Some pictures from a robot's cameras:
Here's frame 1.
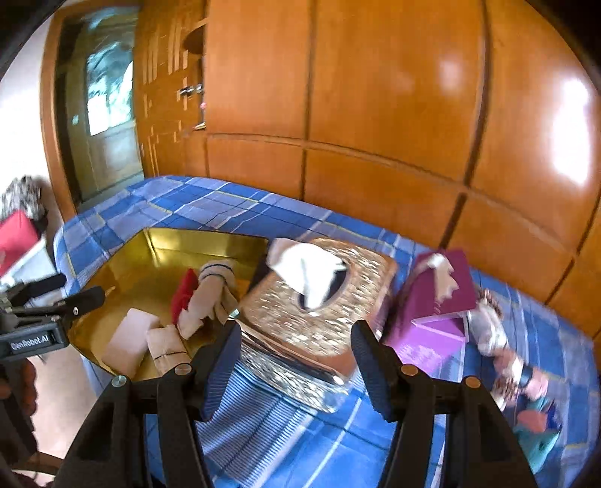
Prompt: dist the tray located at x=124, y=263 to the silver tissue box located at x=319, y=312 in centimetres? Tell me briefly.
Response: Close to 38.0 cm.

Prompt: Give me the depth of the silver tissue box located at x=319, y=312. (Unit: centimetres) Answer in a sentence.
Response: I'd say 18.4 cm.

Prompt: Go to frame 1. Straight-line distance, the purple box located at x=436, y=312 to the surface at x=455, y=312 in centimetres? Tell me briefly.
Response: 1.6 cm

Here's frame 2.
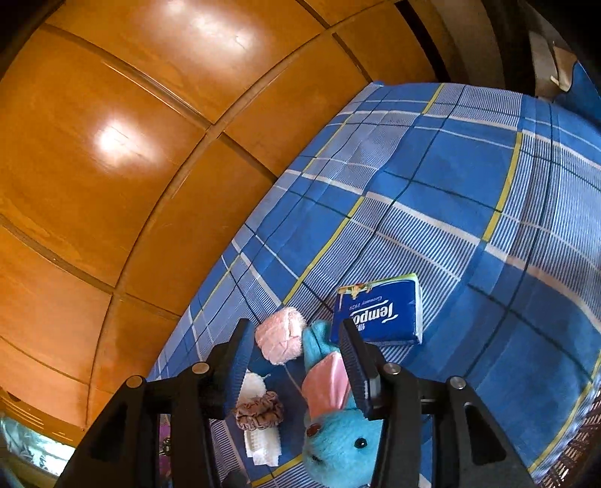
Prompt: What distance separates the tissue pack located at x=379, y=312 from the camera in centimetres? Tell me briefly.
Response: Roughly 16.4 cm from the viewpoint.

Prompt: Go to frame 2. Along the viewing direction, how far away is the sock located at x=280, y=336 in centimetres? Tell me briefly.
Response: Depth: 20.8 cm.

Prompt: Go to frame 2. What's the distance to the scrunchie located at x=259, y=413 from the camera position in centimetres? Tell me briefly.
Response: Around 19.1 cm.

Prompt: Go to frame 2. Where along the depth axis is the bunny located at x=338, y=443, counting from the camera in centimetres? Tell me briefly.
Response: Estimated at 10.4 cm.

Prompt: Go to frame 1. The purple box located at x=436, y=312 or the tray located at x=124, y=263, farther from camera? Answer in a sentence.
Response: I'd go with the tray.

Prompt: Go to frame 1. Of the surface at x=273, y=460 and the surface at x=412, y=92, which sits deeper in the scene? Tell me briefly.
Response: the surface at x=412, y=92

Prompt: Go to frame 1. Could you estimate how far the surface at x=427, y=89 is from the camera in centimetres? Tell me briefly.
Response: Roughly 29.5 cm.

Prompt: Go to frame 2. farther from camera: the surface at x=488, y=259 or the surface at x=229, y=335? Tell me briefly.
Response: The surface at x=229, y=335, by depth.

